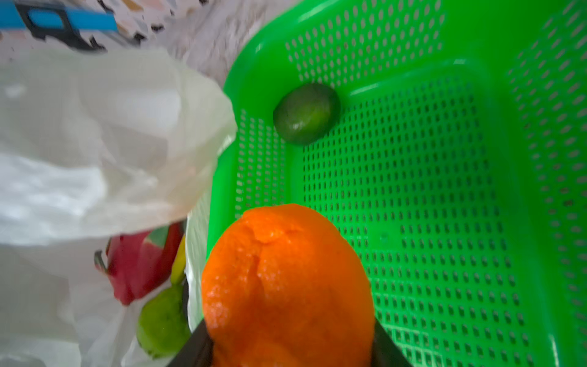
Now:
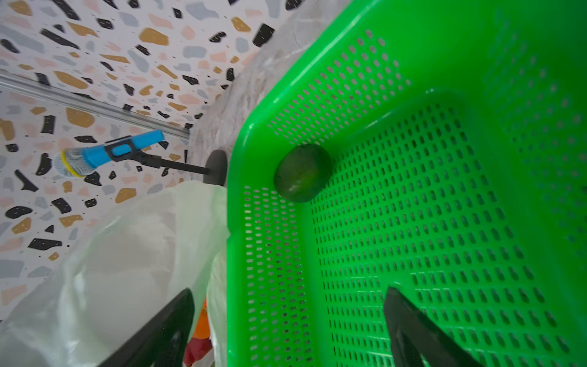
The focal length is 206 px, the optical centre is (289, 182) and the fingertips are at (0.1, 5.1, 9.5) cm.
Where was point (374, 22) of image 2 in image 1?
out of view
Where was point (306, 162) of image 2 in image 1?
[321, 99]
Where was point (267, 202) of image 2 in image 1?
[261, 135]
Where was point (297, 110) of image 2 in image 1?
[318, 41]
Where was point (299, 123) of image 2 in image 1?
[314, 57]
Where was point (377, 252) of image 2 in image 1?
[370, 203]
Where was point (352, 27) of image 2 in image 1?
out of view
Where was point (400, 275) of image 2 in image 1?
[388, 224]
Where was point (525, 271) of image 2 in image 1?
[501, 243]
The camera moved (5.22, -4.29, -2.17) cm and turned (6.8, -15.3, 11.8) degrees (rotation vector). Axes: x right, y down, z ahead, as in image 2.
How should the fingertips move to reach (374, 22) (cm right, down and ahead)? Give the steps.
Match in image 1: out of view, so can't triangulate
Estimated depth ≈ 14.6 cm
Right of the camera ≈ 6.0 cm
Down from the camera ≈ -10.6 cm
From the fingertips = (right, down, depth) - fingertips = (6.0, -10.6, 14.6) - (0.1, 5.1, 9.5) = (5.9, -15.7, 5.1) cm
Between the fingers? no
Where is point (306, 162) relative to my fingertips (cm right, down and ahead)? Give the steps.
Match in image 1: (321, 99)
Lens distortion: small
Corrected for the turn = (321, 99) rotated by (-6.8, 15.3, -11.8) degrees = (362, 111)
Parallax in x = 362 - 306 = 56 px
Pixels from centre = 362 - 289 = 73 px
Depth = (focal length * move right - pixels from centre * move ahead) / parallax = (206 * 5.22 - 73 * (-2.17)) / 56 = (1075.32 - (-158.41)) / 56 = 1233.73 / 56 = 22.0 cm
Right of the camera = (x - centre x) * depth / focal length = (306 - 289) * 22.0 / 206 = 1.8 cm
Down from the camera = (y - centre y) * depth / focal length = (162 - 182) * 22.0 / 206 = -2.1 cm
From the fingertips = (right, down, depth) - fingertips = (1.8, -2.1, 22.0) - (0.1, 5.1, 9.5) = (1.7, -7.2, 12.5) cm
Between the fingers? no
